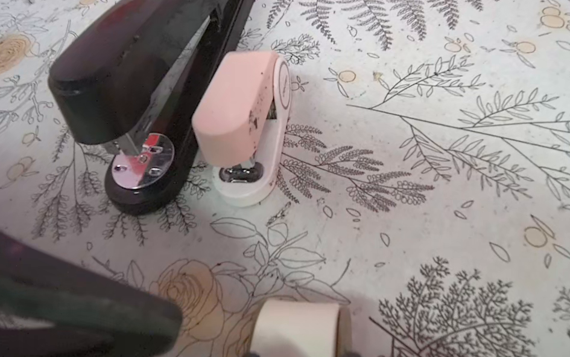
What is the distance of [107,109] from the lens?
0.144 meters

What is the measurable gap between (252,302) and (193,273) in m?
0.027

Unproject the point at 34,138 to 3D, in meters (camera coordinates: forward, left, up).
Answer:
(0.222, 0.134, 0.021)

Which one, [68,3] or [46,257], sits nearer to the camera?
[46,257]

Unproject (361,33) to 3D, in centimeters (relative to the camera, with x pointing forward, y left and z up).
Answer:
(22.0, -4.2, 7.6)

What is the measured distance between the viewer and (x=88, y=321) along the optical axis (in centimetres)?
8.1

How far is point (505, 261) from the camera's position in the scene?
142 millimetres

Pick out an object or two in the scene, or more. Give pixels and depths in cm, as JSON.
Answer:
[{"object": "tabletop", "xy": [544, 145], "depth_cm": 16.3}, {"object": "black stapler", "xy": [155, 63], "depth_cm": 16.2}, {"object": "cream stapler", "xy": [294, 327], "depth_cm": 11.2}]

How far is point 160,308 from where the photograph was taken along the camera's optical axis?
89 millimetres

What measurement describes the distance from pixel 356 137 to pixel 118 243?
4.39 inches

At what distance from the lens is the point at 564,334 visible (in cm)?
12.7

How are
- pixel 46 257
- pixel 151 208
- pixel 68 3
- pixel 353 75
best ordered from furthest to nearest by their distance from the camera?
pixel 68 3 > pixel 353 75 > pixel 151 208 > pixel 46 257

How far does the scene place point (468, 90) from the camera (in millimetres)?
185

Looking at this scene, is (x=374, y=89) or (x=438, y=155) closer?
(x=438, y=155)

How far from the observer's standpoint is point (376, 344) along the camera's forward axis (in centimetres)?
13.7

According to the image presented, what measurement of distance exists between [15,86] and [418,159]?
23.9 centimetres

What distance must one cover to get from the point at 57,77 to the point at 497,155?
0.169 meters

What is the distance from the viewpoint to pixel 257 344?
111mm
